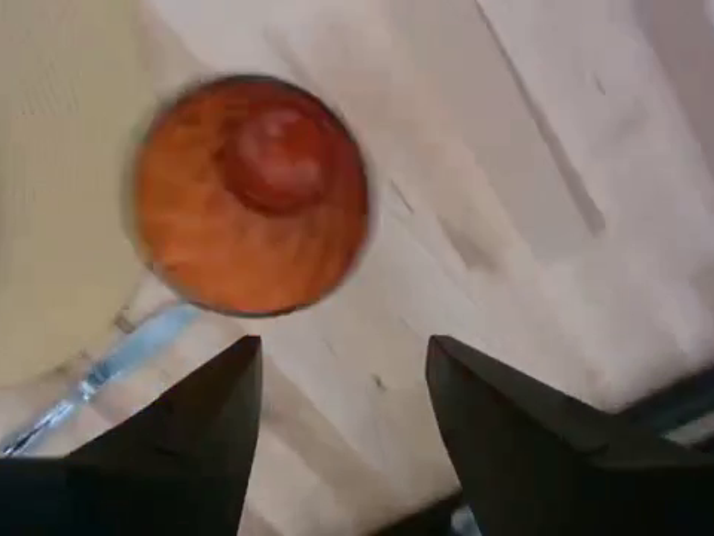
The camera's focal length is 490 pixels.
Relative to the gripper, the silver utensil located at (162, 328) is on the left.
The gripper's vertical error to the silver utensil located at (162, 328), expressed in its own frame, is 3.7 inches down.
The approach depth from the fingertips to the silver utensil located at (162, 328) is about 7.7 inches.
